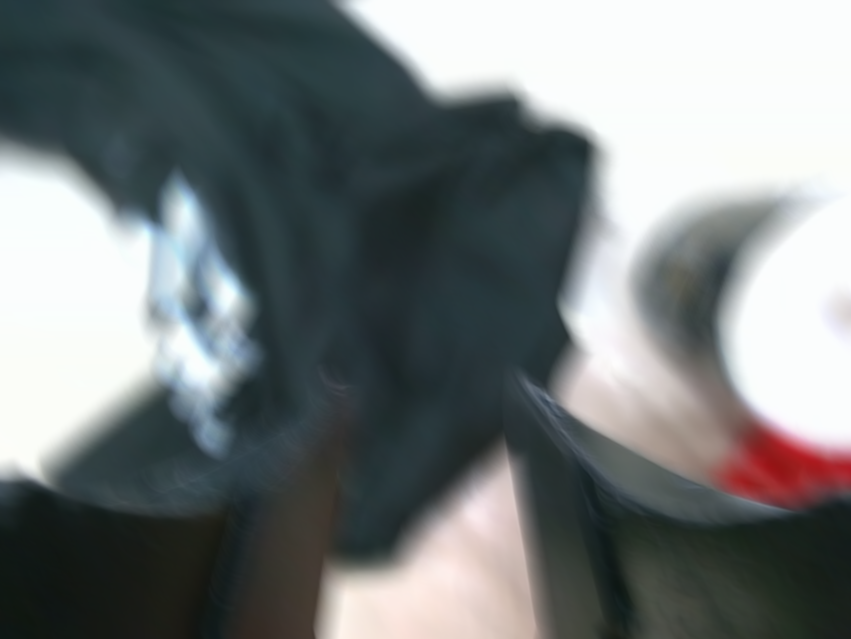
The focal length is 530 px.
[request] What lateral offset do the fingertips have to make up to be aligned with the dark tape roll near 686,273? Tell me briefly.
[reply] Should be 4.7 inches to the right.
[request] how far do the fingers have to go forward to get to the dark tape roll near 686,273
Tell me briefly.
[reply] Roughly 3.7 inches.
